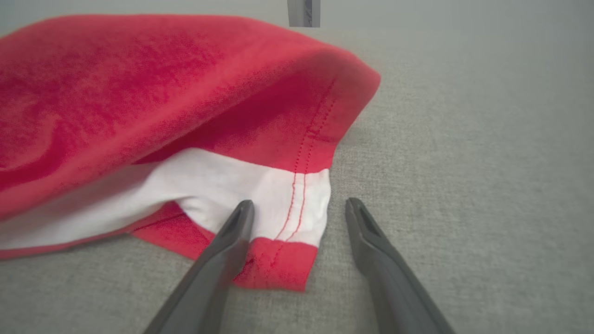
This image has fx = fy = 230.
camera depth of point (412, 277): 7 cm.
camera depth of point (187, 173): 10 cm.
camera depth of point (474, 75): 16 cm.
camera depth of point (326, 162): 11 cm.
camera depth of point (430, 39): 21 cm.
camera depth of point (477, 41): 20 cm.
